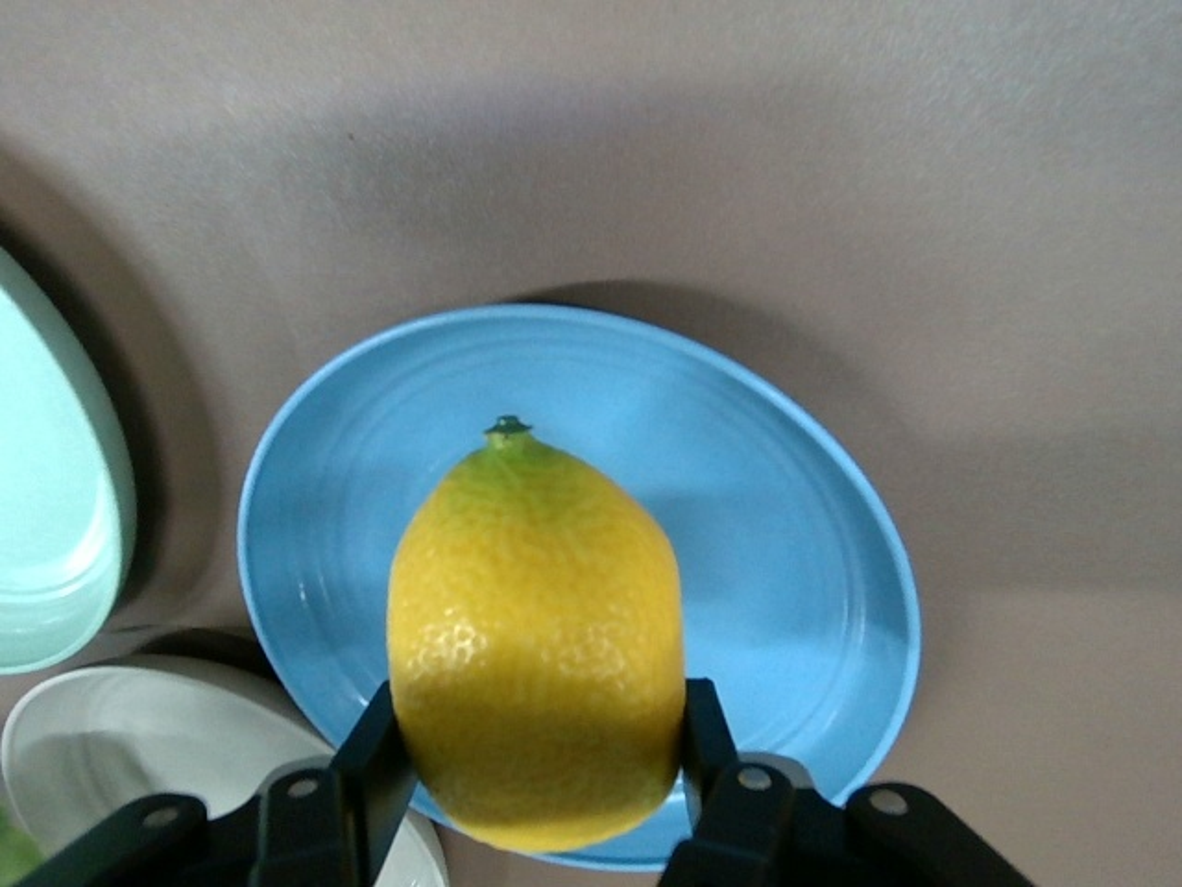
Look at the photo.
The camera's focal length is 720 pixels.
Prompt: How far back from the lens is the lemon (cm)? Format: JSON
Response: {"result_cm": 11.9}

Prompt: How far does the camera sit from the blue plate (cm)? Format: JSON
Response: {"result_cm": 19.4}

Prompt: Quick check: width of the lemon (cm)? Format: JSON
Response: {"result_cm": 5.6}

